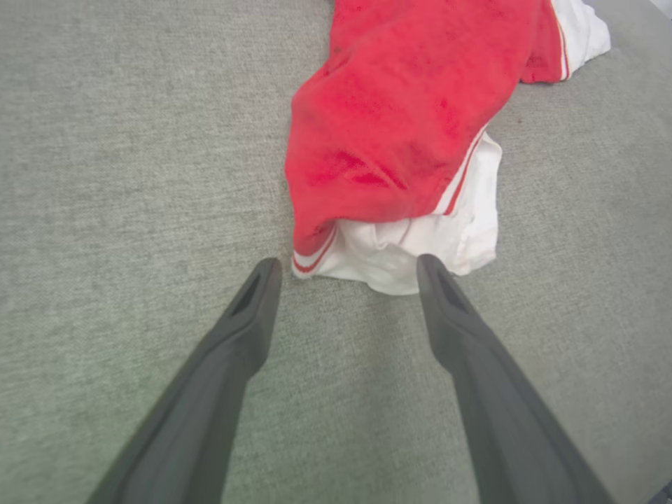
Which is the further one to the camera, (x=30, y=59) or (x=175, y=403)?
(x=30, y=59)

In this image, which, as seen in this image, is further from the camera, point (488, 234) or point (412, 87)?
point (488, 234)

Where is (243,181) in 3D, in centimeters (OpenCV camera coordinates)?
(-3.8, -2.9, 14.4)

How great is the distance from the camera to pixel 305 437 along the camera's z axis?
0.389 feet

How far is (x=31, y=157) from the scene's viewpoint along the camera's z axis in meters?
0.130

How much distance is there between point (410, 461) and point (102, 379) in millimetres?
107

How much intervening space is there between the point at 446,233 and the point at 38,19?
21.1 cm

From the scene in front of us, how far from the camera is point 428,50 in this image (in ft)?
0.429

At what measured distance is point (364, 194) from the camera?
4.22 inches

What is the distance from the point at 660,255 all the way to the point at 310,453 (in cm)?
22.6

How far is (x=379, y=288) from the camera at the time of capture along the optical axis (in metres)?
0.139

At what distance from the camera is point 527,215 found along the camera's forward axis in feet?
0.560

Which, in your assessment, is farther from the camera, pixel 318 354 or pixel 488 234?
pixel 488 234

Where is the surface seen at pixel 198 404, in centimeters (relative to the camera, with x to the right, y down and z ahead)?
(-2.5, 2.8, 6.6)

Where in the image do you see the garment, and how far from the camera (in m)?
[403, 120], 0.116 m

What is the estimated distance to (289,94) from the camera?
0.166 meters

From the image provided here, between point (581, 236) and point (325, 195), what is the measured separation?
0.501ft

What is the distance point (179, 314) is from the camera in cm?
12.2
